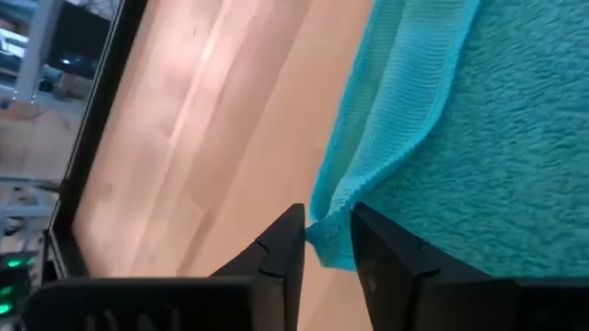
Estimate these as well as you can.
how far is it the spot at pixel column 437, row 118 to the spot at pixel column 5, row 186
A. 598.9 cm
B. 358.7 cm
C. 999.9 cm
B. 358.7 cm
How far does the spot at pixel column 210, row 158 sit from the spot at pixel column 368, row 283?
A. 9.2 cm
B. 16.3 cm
B. 16.3 cm
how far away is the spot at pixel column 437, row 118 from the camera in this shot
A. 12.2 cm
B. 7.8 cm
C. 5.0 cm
A. 12.2 cm
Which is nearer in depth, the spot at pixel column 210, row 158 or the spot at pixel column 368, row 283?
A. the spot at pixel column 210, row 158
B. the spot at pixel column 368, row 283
B. the spot at pixel column 368, row 283
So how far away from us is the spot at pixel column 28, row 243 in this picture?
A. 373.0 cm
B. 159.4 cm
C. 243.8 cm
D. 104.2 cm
C. 243.8 cm
